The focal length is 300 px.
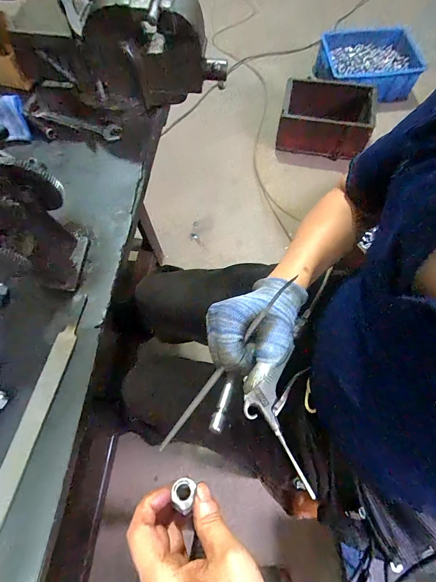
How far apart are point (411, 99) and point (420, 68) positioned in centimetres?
11.7

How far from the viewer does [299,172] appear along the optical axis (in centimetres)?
127.4

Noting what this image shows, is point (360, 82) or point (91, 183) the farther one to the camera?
point (360, 82)

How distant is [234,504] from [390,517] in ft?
2.070

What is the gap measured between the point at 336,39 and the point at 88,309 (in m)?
1.766

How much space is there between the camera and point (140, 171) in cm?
48.9

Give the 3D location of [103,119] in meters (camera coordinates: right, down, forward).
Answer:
(-0.202, -0.303, 0.526)

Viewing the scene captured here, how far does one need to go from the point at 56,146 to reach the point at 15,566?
55.9cm

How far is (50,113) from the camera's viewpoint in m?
0.528

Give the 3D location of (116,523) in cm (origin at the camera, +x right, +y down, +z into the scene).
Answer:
(-26.4, 60.2, 77.3)

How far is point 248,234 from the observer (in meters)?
1.187

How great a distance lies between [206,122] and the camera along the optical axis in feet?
4.946

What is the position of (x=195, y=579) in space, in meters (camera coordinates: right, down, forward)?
(-0.014, 0.179, 0.185)

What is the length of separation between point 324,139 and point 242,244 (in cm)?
58.1

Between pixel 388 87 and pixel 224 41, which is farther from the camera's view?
pixel 224 41

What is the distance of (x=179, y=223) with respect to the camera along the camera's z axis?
110.9 centimetres

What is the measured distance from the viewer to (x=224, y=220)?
117.5 centimetres

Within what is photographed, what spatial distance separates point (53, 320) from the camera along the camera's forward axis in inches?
15.20

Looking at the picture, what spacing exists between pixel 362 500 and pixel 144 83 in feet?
2.320

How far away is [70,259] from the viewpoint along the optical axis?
1.323ft

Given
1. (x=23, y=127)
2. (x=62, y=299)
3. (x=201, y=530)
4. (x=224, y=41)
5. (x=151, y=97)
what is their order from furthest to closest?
(x=224, y=41) > (x=151, y=97) > (x=23, y=127) > (x=62, y=299) > (x=201, y=530)

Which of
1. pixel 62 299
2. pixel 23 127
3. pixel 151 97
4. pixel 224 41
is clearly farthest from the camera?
pixel 224 41

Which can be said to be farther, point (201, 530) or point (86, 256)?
point (86, 256)
